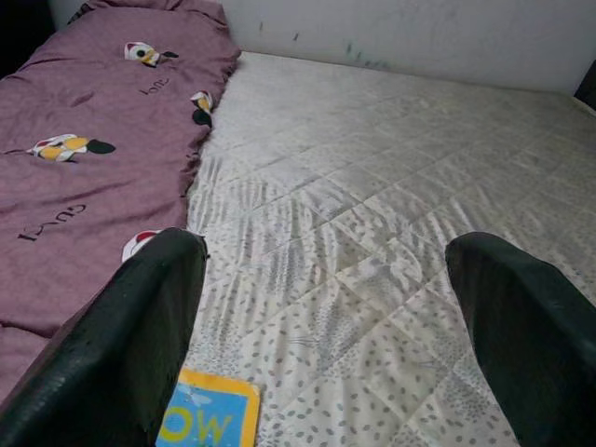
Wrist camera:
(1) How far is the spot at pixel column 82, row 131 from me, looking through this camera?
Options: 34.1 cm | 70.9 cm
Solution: 70.9 cm
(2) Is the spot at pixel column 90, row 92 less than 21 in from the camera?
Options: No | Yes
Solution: No
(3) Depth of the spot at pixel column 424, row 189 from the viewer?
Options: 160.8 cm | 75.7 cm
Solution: 75.7 cm
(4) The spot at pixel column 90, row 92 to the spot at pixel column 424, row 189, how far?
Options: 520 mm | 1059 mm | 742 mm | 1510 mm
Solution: 742 mm
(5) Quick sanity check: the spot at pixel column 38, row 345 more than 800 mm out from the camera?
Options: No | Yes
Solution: No
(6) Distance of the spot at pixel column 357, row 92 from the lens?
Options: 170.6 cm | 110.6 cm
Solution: 110.6 cm
